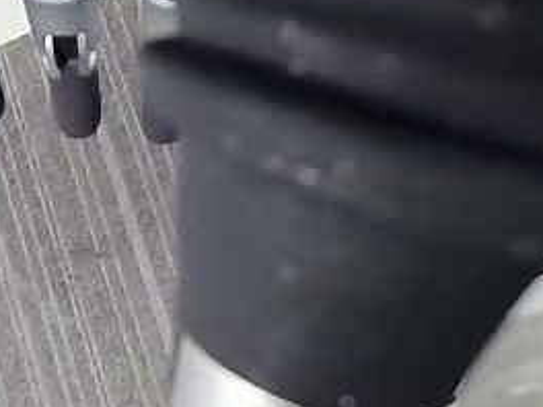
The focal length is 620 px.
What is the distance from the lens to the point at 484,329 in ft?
0.215

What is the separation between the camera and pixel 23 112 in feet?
2.211

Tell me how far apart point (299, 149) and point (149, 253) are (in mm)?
606

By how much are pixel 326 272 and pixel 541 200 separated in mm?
19

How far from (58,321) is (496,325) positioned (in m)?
0.639

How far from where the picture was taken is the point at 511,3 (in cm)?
5.2

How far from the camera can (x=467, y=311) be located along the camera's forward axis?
63 millimetres

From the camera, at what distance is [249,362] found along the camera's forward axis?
0.066 metres

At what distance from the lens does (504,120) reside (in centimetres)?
5.5

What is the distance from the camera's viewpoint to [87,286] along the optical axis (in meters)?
0.645

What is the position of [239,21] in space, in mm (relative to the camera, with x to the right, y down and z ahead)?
(-3, -17, 58)

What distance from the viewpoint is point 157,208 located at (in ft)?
2.133

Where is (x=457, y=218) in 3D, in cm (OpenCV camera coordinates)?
(1.5, 0.1, 5.6)

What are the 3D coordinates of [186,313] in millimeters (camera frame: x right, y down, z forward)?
(-10, 12, 69)

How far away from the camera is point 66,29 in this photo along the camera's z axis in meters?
0.152

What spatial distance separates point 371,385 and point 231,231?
2.1 cm

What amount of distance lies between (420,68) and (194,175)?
2.4cm
